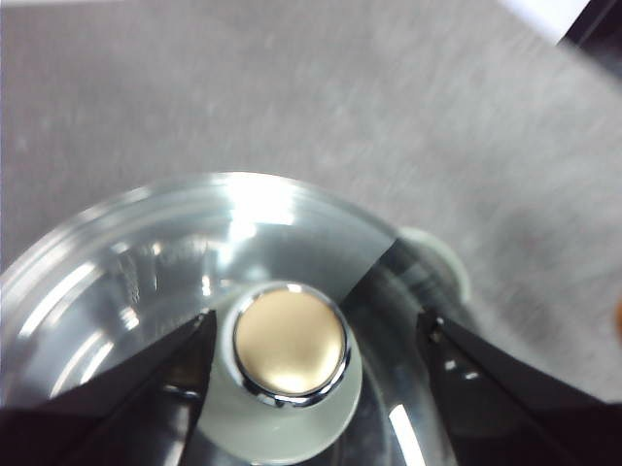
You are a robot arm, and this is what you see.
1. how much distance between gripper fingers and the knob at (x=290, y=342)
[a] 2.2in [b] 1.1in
[b]
